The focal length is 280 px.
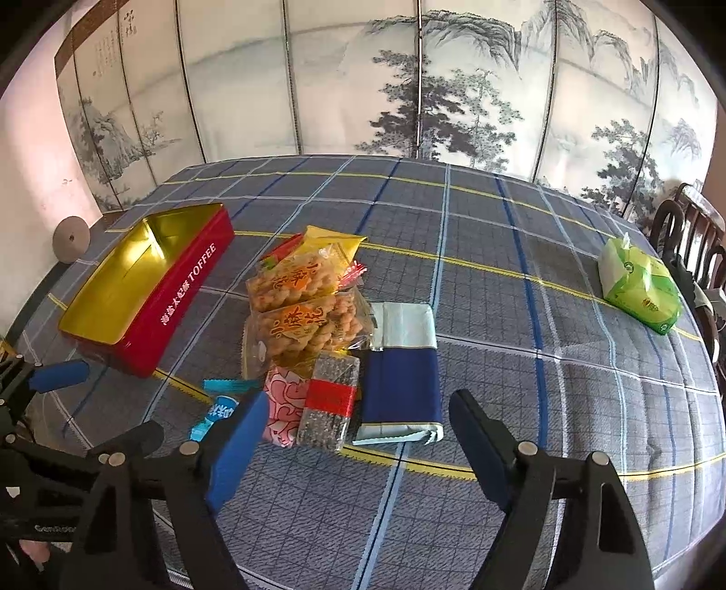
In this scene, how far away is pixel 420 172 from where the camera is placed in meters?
0.47

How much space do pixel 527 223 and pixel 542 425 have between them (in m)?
0.31

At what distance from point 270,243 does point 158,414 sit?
0.23 m

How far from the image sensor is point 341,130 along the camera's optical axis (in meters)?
0.91

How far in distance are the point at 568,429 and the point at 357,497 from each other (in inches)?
6.63

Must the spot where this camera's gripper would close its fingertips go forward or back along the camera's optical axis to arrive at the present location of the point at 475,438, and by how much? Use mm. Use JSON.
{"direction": "back", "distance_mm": 49}

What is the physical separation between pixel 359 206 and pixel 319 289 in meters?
0.21

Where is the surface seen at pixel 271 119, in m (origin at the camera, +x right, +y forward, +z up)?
(-0.356, 0.902, 0.799)

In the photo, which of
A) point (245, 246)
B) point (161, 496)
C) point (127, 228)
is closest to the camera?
point (161, 496)

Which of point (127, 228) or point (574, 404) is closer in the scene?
point (574, 404)

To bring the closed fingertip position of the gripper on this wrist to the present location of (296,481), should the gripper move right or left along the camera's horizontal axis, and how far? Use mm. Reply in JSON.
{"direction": "left", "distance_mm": 41}

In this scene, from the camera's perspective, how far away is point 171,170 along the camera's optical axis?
3.677 ft

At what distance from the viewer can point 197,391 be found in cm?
19.7

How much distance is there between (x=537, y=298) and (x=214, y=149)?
4.487ft

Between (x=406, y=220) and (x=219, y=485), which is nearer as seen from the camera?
(x=219, y=485)

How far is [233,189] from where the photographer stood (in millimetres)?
466

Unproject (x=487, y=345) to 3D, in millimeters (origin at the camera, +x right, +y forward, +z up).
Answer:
(111, 220, -27)

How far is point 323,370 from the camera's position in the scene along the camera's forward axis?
0.16m

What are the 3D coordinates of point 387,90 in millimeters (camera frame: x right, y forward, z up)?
(104, 731, 769)

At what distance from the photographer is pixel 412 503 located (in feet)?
0.47

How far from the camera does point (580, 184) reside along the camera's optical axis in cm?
77.8

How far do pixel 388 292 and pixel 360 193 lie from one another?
0.22 metres

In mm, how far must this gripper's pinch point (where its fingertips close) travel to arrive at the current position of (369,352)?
71

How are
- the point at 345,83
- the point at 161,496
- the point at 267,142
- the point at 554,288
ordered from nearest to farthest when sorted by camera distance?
the point at 161,496, the point at 554,288, the point at 345,83, the point at 267,142

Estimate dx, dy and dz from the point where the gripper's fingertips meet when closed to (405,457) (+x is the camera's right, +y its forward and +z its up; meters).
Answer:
(0.030, 0.035, -0.058)

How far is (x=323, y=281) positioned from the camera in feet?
0.74
